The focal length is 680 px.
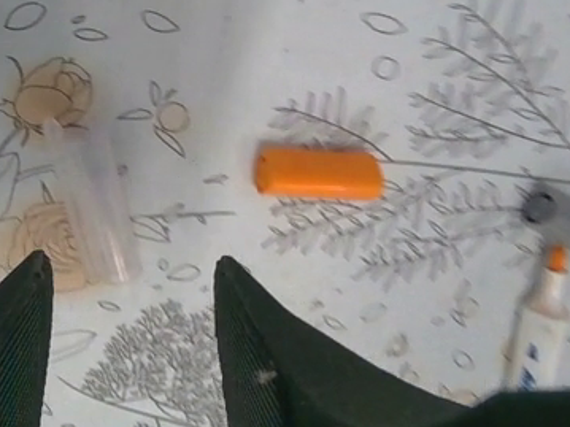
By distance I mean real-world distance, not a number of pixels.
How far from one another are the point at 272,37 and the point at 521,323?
0.121 metres

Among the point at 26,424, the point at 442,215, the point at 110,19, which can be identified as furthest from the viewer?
the point at 442,215

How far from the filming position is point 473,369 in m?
0.233

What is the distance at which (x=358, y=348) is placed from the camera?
214 mm

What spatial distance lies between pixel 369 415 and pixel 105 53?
0.366ft

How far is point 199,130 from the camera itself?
169mm

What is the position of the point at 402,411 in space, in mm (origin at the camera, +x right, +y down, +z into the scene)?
(11, 20, 74)

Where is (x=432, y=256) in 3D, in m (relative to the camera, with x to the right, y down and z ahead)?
(0.041, 0.012, 0.208)

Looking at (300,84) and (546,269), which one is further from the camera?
(546,269)

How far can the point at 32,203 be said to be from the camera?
0.532ft

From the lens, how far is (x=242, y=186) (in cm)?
17.9

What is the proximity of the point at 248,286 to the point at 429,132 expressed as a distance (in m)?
0.086

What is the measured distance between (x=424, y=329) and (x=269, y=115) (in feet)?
0.286

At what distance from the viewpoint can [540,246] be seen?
219 millimetres

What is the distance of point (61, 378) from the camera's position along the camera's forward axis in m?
0.186

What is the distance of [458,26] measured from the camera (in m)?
0.180

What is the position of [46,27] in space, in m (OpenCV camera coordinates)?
(-0.054, -0.042, 0.146)

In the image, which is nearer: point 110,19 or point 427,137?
point 110,19

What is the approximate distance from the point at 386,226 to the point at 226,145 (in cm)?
5.4

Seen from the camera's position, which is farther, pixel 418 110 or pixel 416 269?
pixel 416 269

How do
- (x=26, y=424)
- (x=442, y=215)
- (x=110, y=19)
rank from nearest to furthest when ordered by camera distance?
(x=26, y=424) < (x=110, y=19) < (x=442, y=215)

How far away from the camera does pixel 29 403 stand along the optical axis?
0.347 feet

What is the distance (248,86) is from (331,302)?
0.230 feet
